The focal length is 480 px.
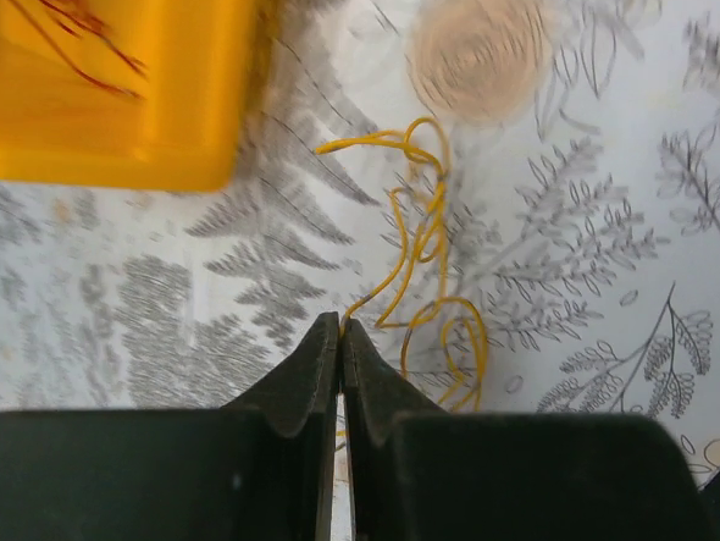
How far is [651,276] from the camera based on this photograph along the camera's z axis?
137mm

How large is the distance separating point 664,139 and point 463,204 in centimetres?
5.6

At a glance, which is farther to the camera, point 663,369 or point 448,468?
point 663,369

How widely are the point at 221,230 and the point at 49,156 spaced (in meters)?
0.077

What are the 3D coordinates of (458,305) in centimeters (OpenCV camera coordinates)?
(3.4, 1.2, 16.6)

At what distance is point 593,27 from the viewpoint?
0.124 meters

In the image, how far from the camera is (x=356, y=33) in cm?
15.1

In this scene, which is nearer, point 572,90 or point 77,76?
point 572,90

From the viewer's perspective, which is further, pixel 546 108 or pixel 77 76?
pixel 77 76

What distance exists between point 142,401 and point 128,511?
0.273 meters

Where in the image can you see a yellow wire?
(426, 235)

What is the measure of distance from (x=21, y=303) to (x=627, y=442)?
356mm

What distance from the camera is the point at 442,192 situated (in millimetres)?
156

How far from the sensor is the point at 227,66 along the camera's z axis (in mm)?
141

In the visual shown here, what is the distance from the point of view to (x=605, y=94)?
128 mm

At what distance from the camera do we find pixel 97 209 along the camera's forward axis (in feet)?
0.773

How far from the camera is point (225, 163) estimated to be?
157 millimetres

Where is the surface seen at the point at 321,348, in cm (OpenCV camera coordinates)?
(-0.9, 1.8, 11.0)
